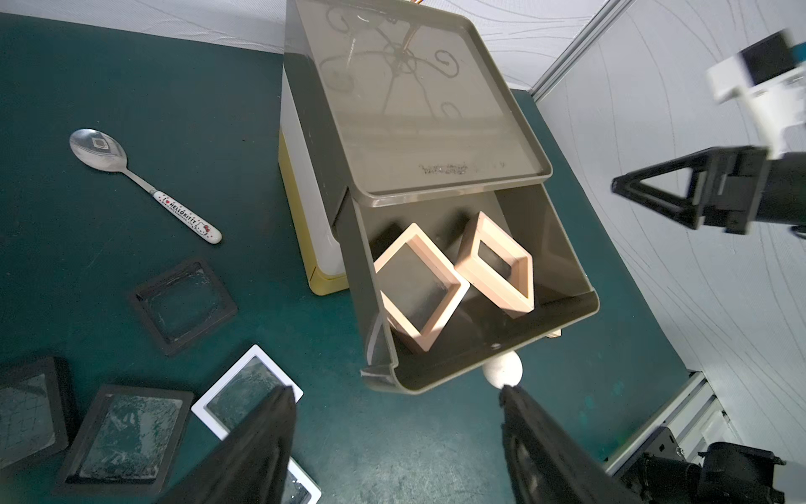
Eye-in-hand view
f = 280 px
what move, relative to the hand itself, reaches the spoon near (x=93, y=145) 32.1 centimetres left, 4.1 centimetres up, 24.6 centimetres forward
Camera view: the white ball knob near (x=502, y=370) left or right of the gripper? right
